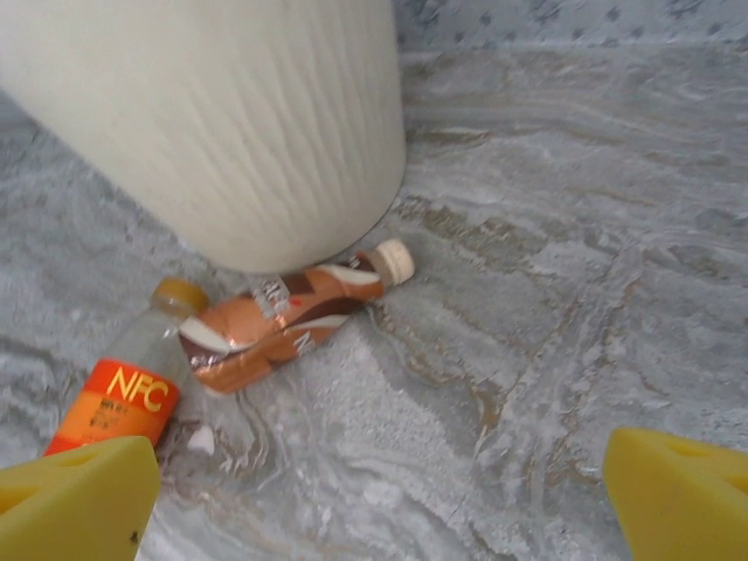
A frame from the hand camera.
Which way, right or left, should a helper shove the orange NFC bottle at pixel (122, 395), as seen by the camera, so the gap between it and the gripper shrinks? right
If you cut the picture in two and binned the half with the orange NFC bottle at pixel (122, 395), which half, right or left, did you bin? left
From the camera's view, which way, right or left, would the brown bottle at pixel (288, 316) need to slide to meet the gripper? right
